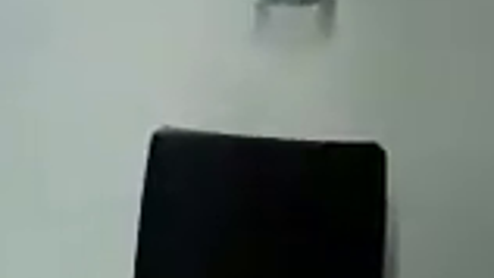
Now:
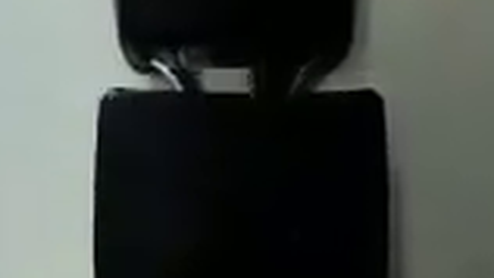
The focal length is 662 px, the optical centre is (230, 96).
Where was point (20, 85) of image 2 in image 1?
[82, 109]
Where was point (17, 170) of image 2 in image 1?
[71, 184]
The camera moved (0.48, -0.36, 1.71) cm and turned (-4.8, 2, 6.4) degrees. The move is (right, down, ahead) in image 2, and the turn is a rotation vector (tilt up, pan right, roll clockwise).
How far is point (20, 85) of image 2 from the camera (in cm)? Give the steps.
Same point in image 1: (82, 109)
Lens distortion: too large to triangulate
Estimated depth ≈ 14.7 cm
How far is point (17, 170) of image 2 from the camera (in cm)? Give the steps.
Same point in image 1: (71, 184)
Lens distortion: too large to triangulate
Estimated depth ≈ 14.1 cm
